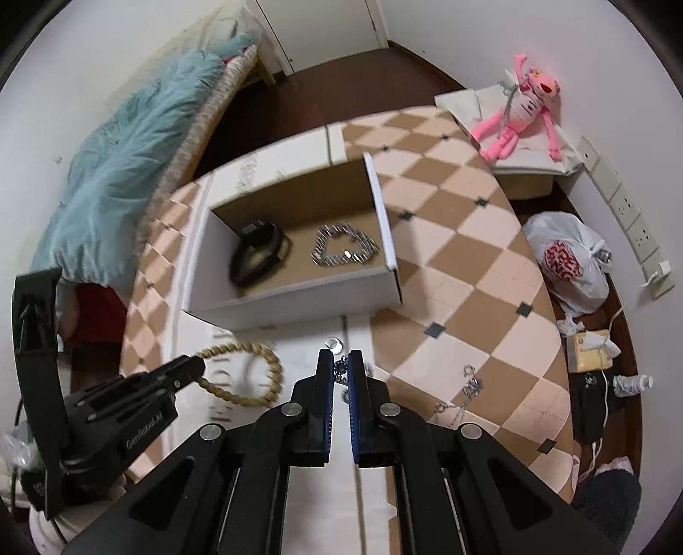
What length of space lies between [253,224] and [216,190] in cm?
19.2

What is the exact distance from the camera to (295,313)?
0.218 meters

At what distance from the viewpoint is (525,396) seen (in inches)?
6.23

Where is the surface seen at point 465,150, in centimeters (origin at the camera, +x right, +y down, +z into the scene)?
(15.7, -17.5, 26.8)

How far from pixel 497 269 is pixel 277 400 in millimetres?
231

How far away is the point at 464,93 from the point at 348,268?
2.884 ft

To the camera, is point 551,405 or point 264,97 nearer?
point 551,405

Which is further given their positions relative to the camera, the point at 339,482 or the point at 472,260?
the point at 472,260

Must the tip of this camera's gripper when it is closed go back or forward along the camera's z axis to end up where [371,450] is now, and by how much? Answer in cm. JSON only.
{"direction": "back", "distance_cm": 6.7}

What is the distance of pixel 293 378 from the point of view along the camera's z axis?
224 millimetres

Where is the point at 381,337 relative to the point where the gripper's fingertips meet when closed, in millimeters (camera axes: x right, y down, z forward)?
(34, 3, 86)

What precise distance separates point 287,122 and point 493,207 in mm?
1425

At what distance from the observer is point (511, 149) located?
532mm

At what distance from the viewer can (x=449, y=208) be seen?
0.798ft

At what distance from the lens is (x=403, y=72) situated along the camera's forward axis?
1.228m

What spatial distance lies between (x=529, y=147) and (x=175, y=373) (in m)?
0.892

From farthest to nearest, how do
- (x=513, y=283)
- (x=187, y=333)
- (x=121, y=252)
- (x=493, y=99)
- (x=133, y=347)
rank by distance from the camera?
(x=493, y=99), (x=121, y=252), (x=133, y=347), (x=187, y=333), (x=513, y=283)

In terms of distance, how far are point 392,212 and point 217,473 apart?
0.858 ft

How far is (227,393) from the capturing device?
0.739 ft

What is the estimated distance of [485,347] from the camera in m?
0.185

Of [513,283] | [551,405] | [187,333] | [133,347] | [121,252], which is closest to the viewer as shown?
[551,405]

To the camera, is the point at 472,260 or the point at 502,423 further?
the point at 472,260

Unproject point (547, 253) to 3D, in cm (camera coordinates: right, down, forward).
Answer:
(48.6, -8.7, 47.1)

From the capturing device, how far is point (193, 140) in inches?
24.66

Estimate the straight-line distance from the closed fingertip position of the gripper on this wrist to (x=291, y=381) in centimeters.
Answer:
11.3

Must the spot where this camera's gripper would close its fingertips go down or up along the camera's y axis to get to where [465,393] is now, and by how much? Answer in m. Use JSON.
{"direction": "down", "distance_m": 0.044}

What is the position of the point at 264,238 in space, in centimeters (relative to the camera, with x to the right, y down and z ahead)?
(-8.4, -5.8, 28.4)
